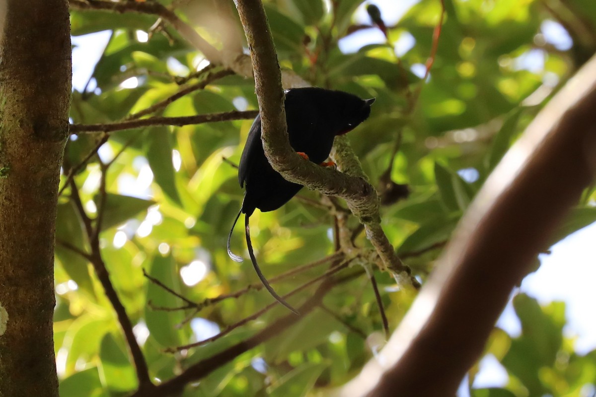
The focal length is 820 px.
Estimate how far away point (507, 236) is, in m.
0.29
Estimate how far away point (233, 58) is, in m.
0.60
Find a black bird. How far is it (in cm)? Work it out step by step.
Pixel: (306, 141)
Opposite edges: (227, 253), (333, 91)
Apparent span = sqrt((333 - 227)^2 + (253 - 91)^2) = 194 px
Physical span: about 12.0 cm
Depth = focal length * physical span / apparent span = 820 * 12.0 / 194 = 50.7 cm
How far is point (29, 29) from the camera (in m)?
0.46
